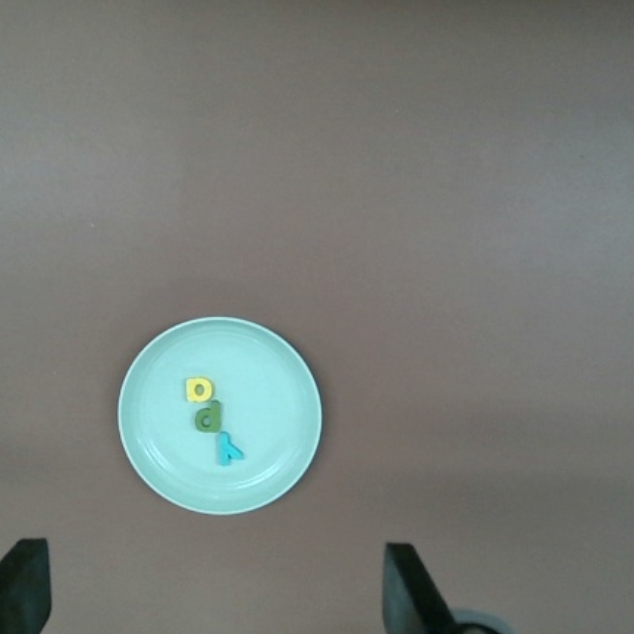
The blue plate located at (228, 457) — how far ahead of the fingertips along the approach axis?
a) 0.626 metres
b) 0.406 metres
b) 0.406 metres
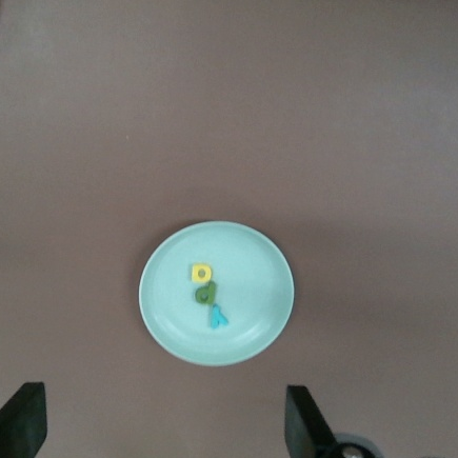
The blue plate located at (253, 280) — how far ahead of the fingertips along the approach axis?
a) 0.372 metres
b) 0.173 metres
a) 0.372 metres
